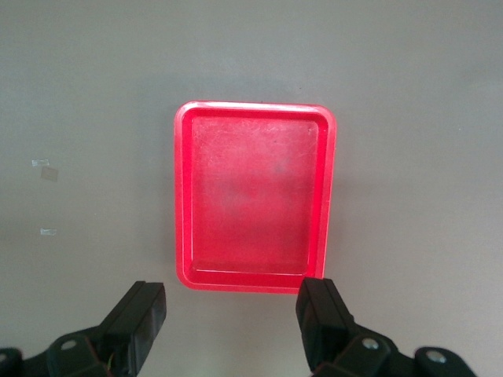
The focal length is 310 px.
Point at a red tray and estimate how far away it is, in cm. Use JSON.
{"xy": [254, 162], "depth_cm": 53.5}
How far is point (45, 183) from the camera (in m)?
0.56
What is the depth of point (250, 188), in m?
0.55
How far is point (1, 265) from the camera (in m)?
0.59
